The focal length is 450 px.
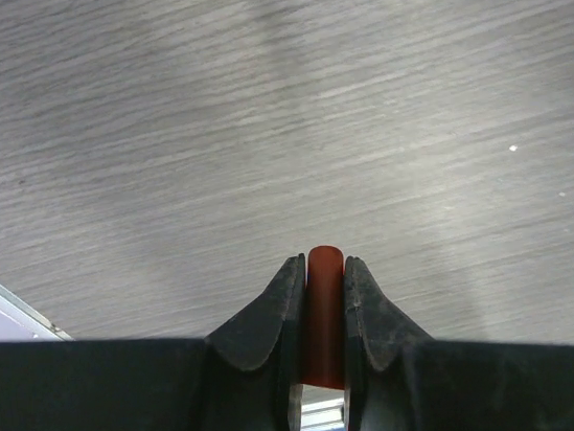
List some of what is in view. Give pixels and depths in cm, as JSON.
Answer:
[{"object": "red cylinder", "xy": [325, 317], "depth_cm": 12.0}]

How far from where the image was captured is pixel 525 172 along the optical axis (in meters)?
0.203

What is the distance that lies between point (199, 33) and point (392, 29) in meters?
0.068

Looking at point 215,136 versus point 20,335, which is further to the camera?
point 20,335

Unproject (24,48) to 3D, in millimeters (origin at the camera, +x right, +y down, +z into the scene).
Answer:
(-90, -58, 163)

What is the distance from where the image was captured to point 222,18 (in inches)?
6.07

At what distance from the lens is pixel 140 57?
6.48 inches

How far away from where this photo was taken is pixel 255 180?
205mm

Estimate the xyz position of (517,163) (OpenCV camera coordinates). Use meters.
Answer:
(0.106, -0.024, 0.199)

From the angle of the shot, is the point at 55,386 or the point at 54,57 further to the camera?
the point at 54,57

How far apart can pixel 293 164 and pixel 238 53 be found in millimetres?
55

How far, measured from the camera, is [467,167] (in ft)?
0.658

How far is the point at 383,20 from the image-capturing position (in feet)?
0.505

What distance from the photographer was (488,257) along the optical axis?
248 mm

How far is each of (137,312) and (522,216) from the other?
224 mm

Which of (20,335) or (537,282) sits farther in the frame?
(20,335)

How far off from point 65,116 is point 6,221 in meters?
0.073

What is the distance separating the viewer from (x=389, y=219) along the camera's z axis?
0.224m
